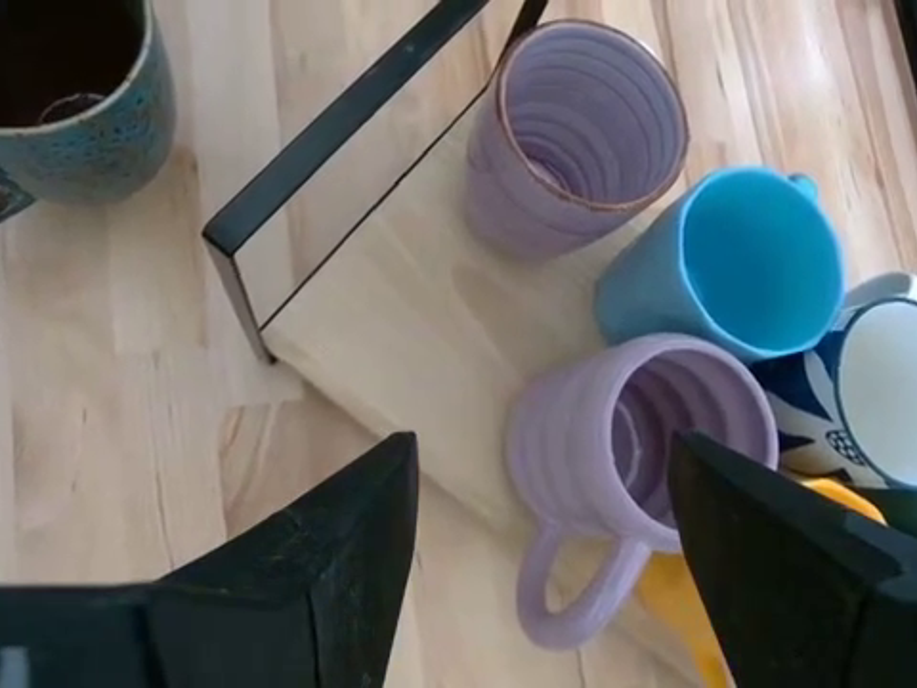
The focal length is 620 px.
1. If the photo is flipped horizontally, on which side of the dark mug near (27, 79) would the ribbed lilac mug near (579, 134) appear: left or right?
left
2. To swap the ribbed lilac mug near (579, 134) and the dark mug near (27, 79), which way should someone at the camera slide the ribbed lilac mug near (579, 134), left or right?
left
